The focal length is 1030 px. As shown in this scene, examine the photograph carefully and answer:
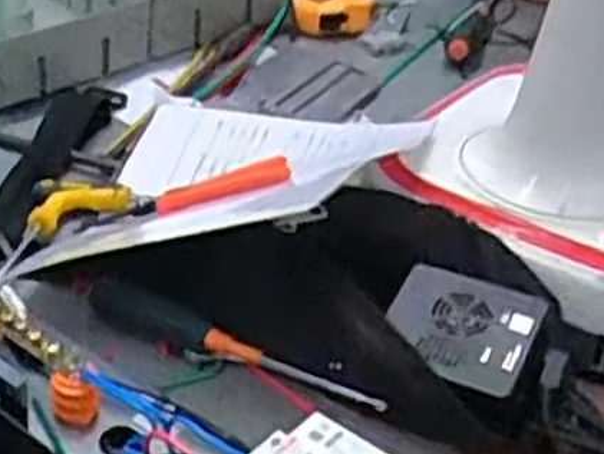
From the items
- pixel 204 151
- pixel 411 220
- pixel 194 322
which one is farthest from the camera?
pixel 204 151

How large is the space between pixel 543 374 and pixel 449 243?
121 mm

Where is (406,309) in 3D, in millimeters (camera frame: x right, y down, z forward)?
(55, 44, 565)

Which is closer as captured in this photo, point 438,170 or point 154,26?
point 438,170

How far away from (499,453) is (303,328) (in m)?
0.120

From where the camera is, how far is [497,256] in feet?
2.150

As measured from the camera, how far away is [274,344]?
58.8 cm

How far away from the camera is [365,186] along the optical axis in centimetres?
70.2

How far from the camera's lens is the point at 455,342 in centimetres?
55.5

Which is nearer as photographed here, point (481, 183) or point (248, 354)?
point (248, 354)

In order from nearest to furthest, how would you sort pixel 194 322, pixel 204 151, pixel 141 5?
1. pixel 194 322
2. pixel 204 151
3. pixel 141 5

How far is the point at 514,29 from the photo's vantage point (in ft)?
3.580

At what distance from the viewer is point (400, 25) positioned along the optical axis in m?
1.075

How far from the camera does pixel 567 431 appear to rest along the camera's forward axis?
56.2cm

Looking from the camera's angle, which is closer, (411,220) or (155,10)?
(411,220)

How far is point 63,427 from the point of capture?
52.3 centimetres

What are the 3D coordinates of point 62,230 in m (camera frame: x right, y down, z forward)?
(-0.161, 0.002, 0.683)

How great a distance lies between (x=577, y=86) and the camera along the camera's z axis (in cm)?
88.3

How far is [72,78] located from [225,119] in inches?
6.43

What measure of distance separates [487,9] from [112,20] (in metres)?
0.408

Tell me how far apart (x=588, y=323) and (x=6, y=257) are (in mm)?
362

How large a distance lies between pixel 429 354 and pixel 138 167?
0.334 metres

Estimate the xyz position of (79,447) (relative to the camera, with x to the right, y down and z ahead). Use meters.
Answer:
(-0.113, 0.113, 0.517)
